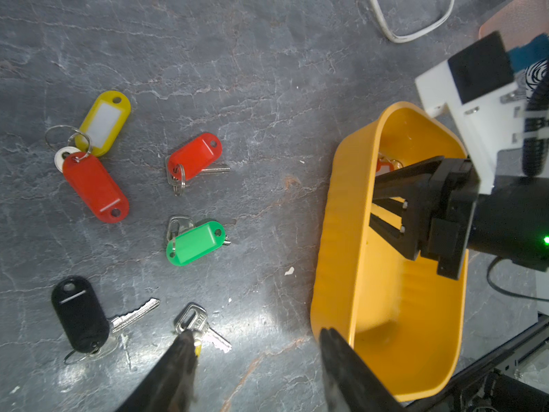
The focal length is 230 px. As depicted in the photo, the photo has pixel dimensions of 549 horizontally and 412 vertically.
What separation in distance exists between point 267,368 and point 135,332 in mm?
122

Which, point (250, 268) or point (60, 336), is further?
point (250, 268)

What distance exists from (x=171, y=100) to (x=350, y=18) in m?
0.241

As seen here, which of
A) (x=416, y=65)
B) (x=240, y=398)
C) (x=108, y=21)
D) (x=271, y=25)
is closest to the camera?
(x=108, y=21)

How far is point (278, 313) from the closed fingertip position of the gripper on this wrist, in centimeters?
13.5

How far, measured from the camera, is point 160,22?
0.580ft

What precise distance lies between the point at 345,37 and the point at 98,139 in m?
0.281

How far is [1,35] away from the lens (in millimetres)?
130

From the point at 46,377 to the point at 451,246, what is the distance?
0.924 feet

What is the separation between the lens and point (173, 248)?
160 mm

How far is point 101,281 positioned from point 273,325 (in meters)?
0.148

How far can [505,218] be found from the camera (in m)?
0.167

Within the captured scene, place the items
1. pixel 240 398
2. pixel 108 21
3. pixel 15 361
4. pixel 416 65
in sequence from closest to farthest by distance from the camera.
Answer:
pixel 15 361
pixel 108 21
pixel 240 398
pixel 416 65

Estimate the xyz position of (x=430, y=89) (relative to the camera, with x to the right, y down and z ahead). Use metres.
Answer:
(0.111, -0.078, 0.175)

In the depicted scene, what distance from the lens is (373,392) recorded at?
0.063 m

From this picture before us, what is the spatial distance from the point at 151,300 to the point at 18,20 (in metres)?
0.192

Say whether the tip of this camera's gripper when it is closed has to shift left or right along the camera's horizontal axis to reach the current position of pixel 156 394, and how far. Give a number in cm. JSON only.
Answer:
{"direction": "left", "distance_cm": 2.5}

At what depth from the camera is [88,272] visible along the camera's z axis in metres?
0.148

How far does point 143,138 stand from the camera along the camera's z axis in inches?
6.61

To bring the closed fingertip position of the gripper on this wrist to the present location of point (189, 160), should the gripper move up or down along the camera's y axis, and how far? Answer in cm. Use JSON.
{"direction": "up", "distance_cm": 8.5}

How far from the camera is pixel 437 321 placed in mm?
268

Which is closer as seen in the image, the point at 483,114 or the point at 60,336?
the point at 60,336

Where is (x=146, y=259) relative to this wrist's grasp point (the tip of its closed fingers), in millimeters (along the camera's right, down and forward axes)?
(-89, -13, 71)

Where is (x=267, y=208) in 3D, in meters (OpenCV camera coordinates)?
(-0.008, 0.002, 0.219)

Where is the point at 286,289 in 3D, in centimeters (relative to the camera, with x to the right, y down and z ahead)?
(1.1, 7.7, 22.7)

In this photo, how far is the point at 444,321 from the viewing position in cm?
26.3

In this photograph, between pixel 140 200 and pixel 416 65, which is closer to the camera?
pixel 140 200
